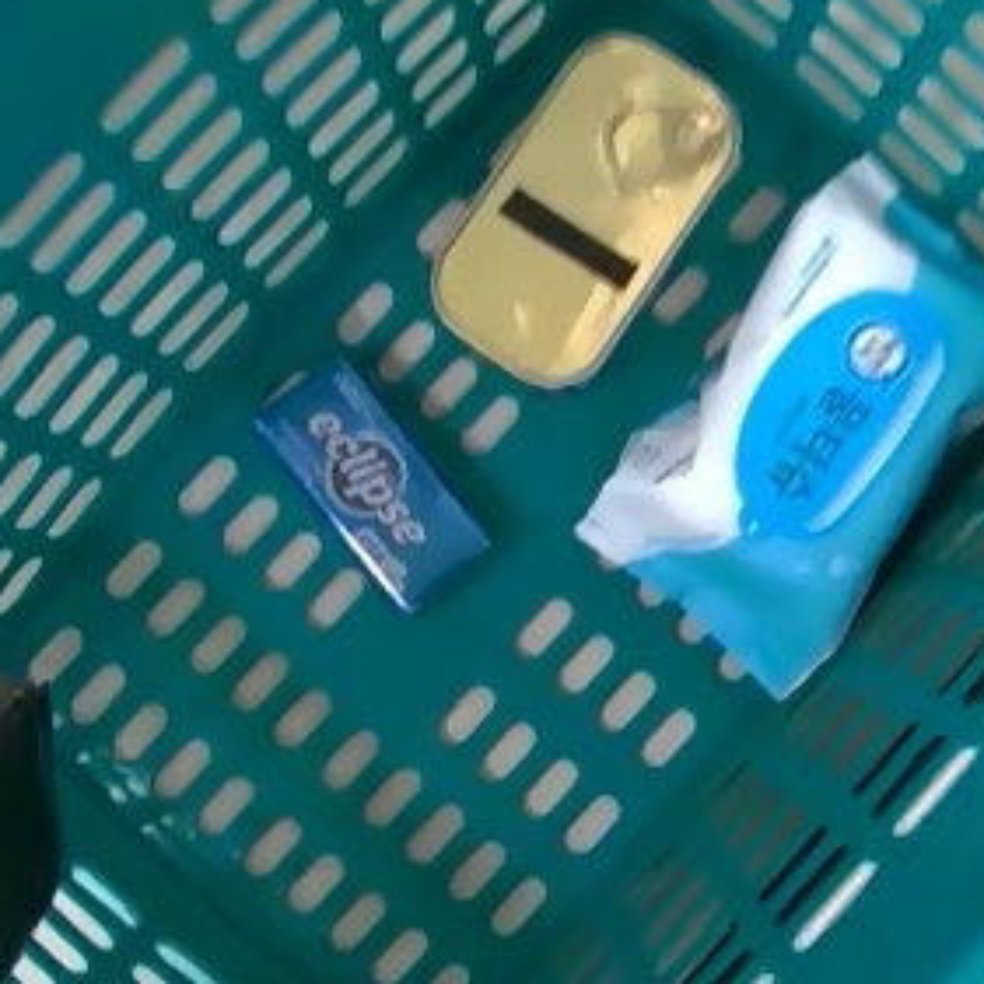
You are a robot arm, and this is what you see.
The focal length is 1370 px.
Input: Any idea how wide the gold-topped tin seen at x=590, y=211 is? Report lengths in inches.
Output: Around 2.3 in, I'd say.
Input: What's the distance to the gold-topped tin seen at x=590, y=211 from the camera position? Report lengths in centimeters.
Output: That's 39.6 cm.
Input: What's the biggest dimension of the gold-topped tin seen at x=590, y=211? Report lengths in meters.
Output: Around 0.103 m, longest side.
